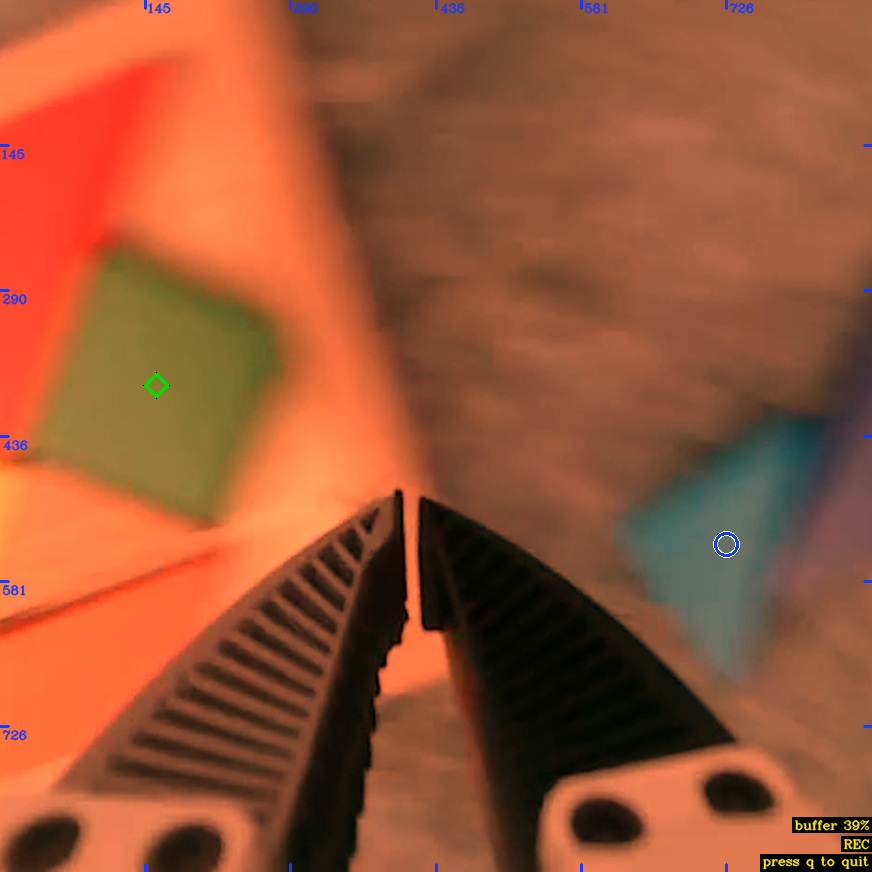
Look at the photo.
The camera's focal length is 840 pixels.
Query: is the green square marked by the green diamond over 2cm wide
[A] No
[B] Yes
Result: [B]
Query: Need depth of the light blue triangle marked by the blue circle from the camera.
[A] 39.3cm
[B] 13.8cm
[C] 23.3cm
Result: [B]
